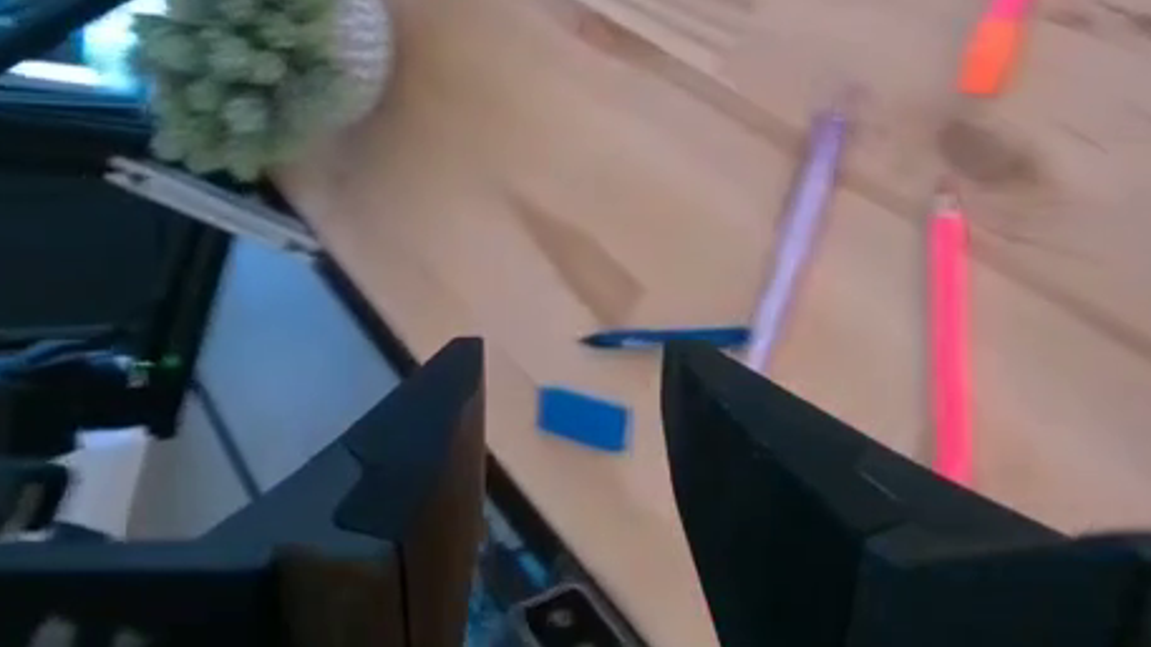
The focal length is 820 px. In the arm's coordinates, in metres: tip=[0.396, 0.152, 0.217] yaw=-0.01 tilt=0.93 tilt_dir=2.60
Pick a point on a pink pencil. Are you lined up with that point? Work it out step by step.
Pink pencil: pixel (996, 41)
Going straight down, the gripper lands at: (1077, 317)
Error right in the picture ≈ -0.019 m
Error up in the picture ≈ 0.091 m
Picture right, in the arm's axes = (cos(yaw), sin(yaw)) = (cos(-0.01), sin(-0.01)) = (1.000, -0.010)
Picture up, in the arm's axes = (-sin(yaw), cos(yaw)) = (0.010, 1.000)
Move = error right × picture right + error up × picture up = -0.019 × (1.000, -0.010) + 0.091 × (0.010, 1.000) = (-0.018, 0.091) m
Goal = tip + move = (0.396, 0.152) + (-0.018, 0.091) = (0.378, 0.243) m
Length of the move = √((-0.018)² + 0.091²) = 0.093 m
Lined up (within 0.02 m)? 0.093 ≥ 0.02, so no
